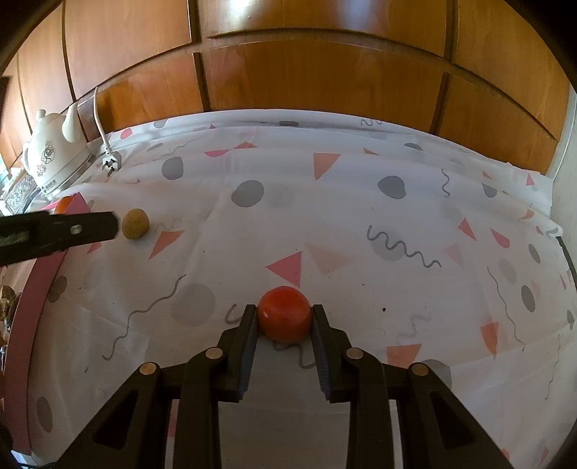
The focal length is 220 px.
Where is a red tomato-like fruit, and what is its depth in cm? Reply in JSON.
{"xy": [283, 311], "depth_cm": 10.5}
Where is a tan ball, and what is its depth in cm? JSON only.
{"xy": [135, 222], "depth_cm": 15.4}
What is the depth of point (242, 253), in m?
0.153
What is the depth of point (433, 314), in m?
0.118
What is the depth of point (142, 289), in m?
0.133
